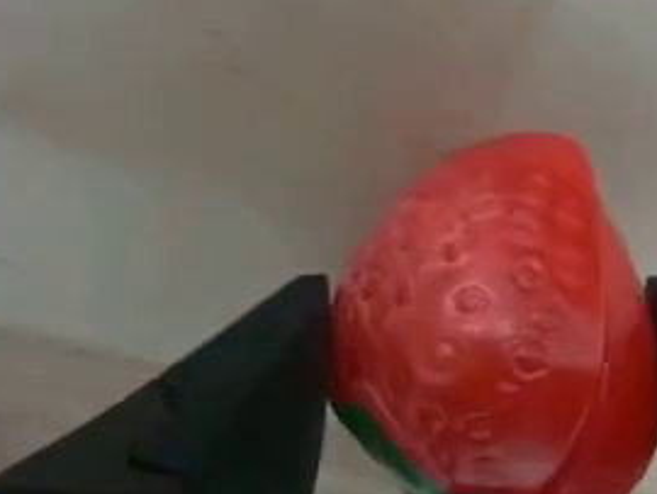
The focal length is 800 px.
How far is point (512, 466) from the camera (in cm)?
8.6
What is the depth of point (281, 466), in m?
0.08
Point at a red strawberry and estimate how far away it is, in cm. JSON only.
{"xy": [495, 346], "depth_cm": 8.6}
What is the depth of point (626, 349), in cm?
9.2
